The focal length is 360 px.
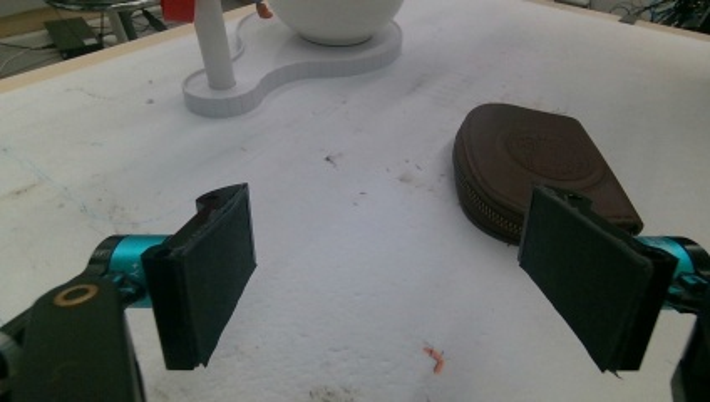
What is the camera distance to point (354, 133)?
10.41 inches

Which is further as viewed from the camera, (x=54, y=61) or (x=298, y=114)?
(x=54, y=61)

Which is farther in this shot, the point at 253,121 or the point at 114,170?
the point at 253,121

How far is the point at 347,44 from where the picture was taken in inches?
13.35

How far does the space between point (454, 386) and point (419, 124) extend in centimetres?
18.8

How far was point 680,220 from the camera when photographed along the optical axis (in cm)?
21.8

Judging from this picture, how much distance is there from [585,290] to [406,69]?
30.5 cm

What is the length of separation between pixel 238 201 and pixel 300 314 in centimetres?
8.6

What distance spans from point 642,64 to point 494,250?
0.364 m

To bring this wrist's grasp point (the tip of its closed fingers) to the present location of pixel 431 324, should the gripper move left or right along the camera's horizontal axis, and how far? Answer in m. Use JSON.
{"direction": "right", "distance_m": 0.024}

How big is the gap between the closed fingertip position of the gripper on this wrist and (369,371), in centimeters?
6.7

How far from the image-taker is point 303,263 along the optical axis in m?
0.179

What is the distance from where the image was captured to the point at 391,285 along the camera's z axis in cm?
17.3

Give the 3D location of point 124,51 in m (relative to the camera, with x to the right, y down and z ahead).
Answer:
(-0.220, -0.143, 0.344)

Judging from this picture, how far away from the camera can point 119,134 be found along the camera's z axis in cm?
24.7

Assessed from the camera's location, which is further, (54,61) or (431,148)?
(54,61)

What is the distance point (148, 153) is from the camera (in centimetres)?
23.4

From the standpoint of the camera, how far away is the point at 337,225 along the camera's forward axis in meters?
0.199

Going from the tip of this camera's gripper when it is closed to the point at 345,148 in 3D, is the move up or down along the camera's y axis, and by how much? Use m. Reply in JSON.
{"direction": "up", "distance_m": 0.044}

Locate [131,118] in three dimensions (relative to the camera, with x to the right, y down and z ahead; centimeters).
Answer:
(-16.3, -6.0, 26.3)

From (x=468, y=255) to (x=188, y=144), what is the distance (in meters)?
0.191

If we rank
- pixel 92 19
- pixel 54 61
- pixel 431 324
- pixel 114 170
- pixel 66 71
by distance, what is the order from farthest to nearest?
pixel 92 19 → pixel 54 61 → pixel 66 71 → pixel 114 170 → pixel 431 324

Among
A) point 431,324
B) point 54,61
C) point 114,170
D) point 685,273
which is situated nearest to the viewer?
point 685,273

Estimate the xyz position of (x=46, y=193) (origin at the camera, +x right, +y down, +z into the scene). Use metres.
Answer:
(-0.174, -0.004, 0.203)

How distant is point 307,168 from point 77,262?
0.421ft

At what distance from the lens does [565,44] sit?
0.430m

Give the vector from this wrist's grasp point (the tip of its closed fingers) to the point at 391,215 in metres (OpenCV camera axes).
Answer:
(0.011, 0.001, 0.093)
